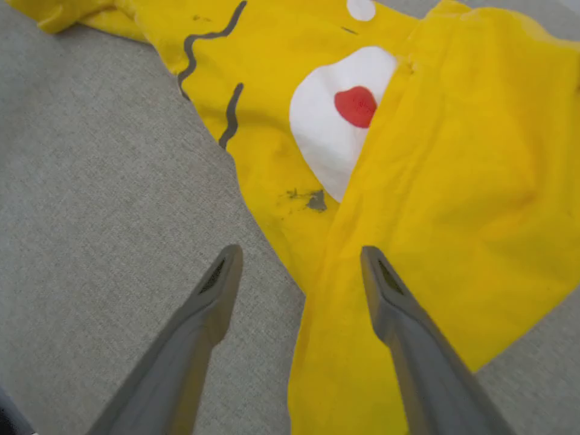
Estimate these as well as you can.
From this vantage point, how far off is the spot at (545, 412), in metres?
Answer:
Close to 0.123 metres.
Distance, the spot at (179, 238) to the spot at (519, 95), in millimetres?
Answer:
It comes to 162 millimetres.
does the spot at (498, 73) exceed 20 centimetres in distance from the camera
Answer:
No
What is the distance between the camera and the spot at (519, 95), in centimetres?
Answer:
Estimated at 11.3 centimetres.
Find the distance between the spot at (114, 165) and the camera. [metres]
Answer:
Close to 0.159 metres.
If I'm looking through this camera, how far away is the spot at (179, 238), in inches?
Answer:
About 5.9 inches.
